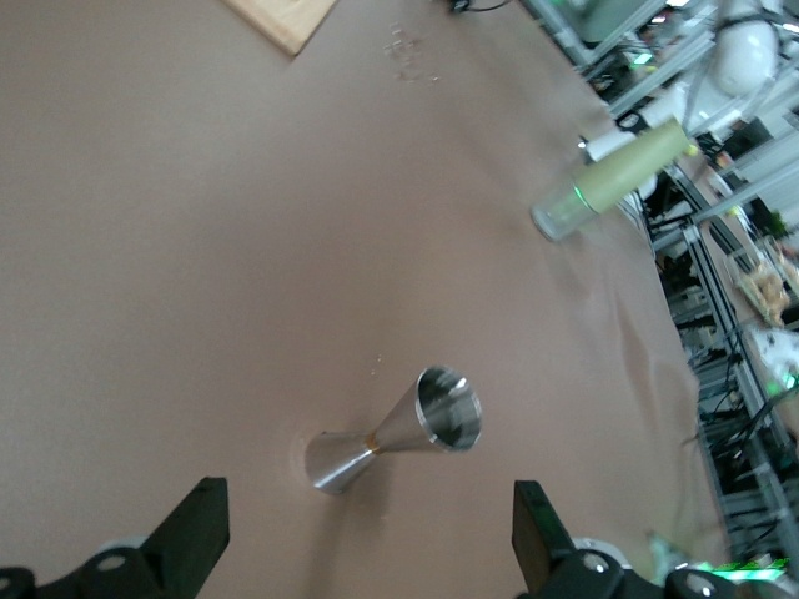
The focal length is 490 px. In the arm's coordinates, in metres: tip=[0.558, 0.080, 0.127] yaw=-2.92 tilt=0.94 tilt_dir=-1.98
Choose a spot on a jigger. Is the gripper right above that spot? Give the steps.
Jigger: at (437, 417)
Spot straight below the gripper: (218, 545)
Gap right in the image ~ 0.066 m
Gap up in the image ~ 0.055 m
Image right, in the arm's axes = (cos(yaw), sin(yaw)) = (cos(-2.92), sin(-2.92)) = (-0.976, -0.220)
Image up, in the arm's axes = (-sin(yaw), cos(yaw)) = (0.220, -0.976)
Move = gap right * image right + gap up * image up = 0.066 * (-0.976, -0.220) + 0.055 * (0.220, -0.976) = (-0.052, -0.068) m
Goal = tip + move = (0.558, 0.080) + (-0.052, -0.068) = (0.506, 0.012) m
Length of the move = sqrt((-0.052)**2 + (-0.068)**2) = 0.086 m
Lined up (within 0.02 m)? 0.086 >= 0.02, so no
